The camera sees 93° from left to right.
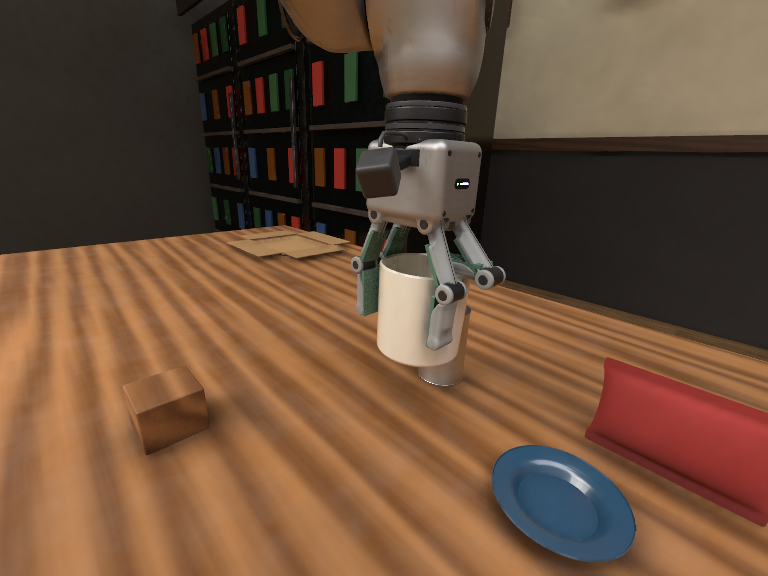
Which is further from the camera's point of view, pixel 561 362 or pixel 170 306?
pixel 170 306

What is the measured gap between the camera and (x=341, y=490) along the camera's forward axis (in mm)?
320

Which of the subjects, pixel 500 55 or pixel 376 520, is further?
pixel 500 55

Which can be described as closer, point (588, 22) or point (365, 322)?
point (365, 322)

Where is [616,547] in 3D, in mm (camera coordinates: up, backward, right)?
(-190, -264, 170)

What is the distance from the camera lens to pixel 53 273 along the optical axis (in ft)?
2.777

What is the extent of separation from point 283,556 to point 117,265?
92.9 centimetres

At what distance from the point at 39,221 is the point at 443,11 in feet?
13.572

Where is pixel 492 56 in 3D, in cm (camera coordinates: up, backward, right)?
(124.9, -195.4, 58.5)

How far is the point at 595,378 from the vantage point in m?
0.504

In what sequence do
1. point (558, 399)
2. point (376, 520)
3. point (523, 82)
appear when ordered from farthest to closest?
1. point (523, 82)
2. point (558, 399)
3. point (376, 520)

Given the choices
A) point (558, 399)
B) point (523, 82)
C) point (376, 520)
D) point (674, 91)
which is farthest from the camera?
point (523, 82)

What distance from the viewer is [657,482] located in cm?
34.0

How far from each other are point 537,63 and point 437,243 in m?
3.603

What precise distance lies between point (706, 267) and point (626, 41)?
1720 millimetres

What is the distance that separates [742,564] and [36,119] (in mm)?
4338

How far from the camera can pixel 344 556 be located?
0.267 m

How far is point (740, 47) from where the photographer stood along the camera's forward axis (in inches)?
88.25

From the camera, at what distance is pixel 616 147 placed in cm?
272.1

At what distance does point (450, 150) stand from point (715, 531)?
0.373 m

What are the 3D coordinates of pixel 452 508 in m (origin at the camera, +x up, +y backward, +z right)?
(-0.187, -0.307, 0.058)

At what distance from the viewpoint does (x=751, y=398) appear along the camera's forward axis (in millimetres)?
472

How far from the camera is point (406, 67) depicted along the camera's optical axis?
24.5 cm
